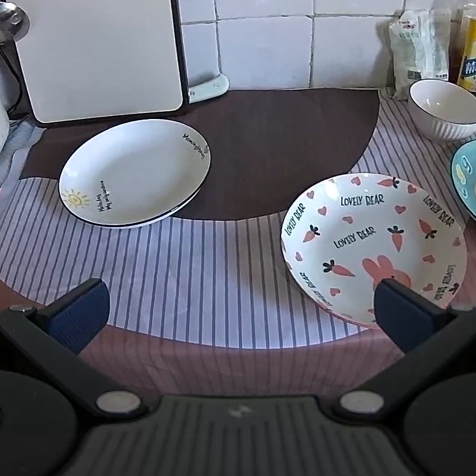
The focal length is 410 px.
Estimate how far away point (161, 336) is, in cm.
37.4
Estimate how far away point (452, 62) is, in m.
0.609
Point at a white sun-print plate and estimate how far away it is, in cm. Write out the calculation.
Pixel: (133, 173)
Edge pixels: (58, 192), (210, 155)
Size in pixels = sqrt((210 - 58)^2 + (192 - 155)^2) = 156 px
Real size: about 20.0 cm
Depth = focal length * real size / size in pixels = 410 * 20.0 / 156 = 52.6 cm
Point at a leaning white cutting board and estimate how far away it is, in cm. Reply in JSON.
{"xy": [89, 4], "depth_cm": 52.8}
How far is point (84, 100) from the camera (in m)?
0.623
